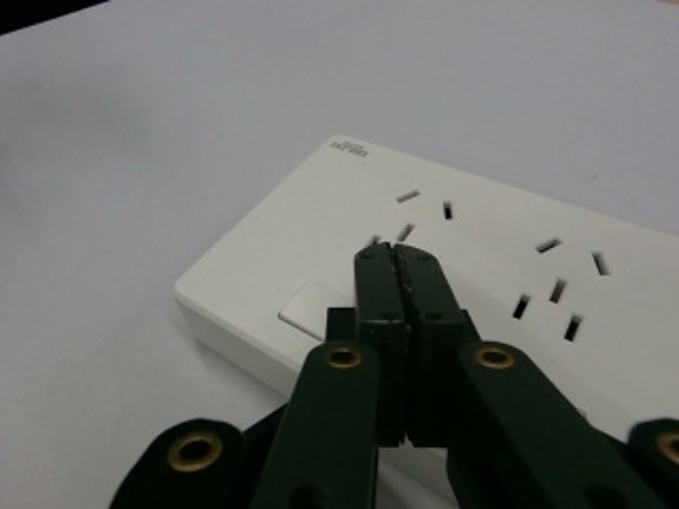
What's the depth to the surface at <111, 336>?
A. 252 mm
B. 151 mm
B
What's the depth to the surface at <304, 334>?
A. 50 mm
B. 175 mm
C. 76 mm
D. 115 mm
D
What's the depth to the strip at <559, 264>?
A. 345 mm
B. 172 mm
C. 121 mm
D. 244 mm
C
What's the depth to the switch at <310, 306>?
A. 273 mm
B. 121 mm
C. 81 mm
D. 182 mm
B
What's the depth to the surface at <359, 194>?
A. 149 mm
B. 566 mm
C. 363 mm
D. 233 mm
A
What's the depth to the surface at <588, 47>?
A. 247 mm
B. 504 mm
A
